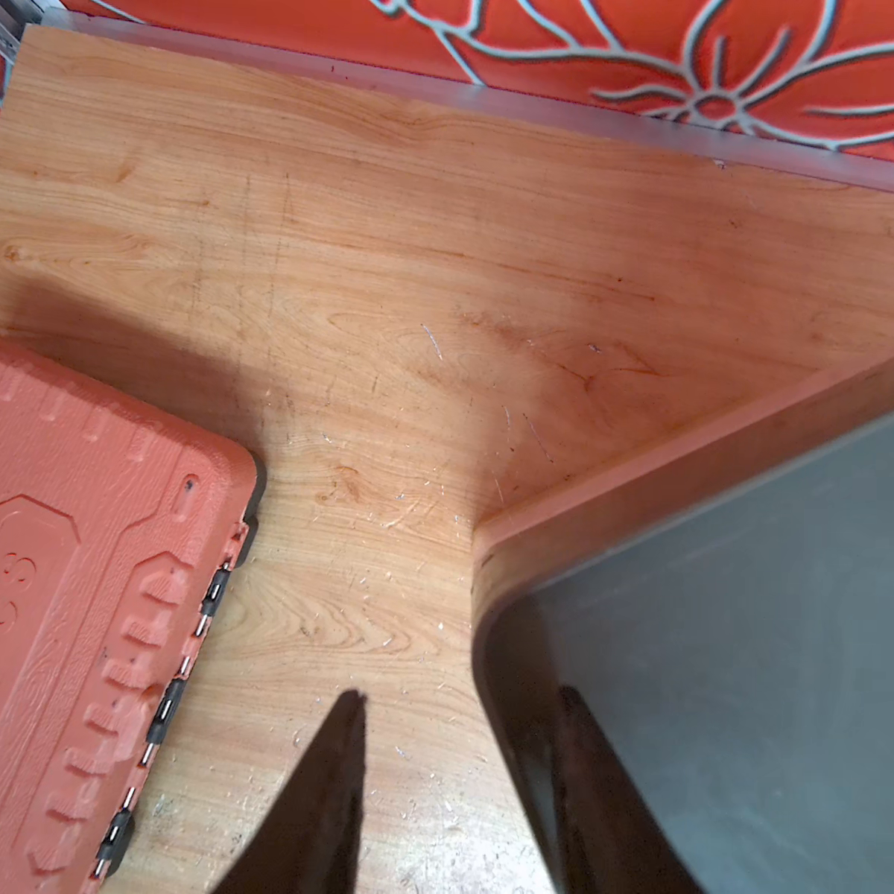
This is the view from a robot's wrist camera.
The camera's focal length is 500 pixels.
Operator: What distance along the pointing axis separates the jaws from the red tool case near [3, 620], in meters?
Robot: 0.12 m
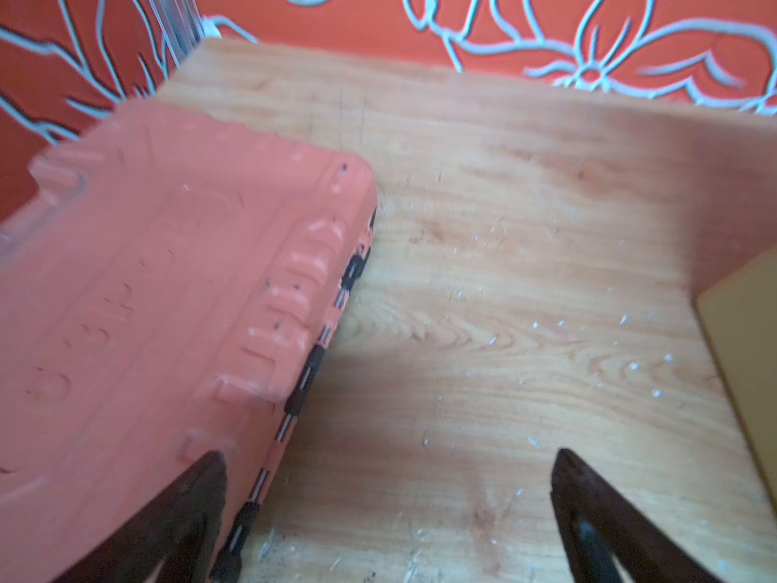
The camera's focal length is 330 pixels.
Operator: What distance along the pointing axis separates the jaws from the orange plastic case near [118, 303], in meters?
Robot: 0.07 m
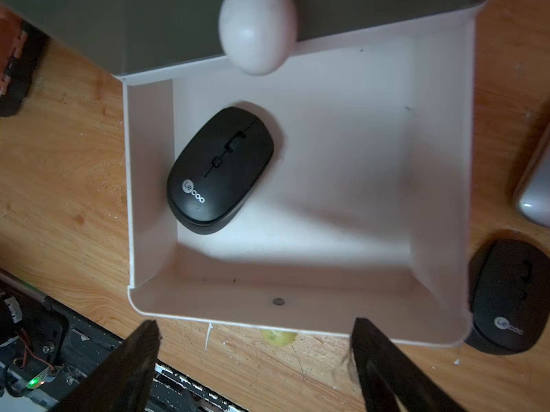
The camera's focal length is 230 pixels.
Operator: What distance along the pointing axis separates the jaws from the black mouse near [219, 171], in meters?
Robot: 0.09 m
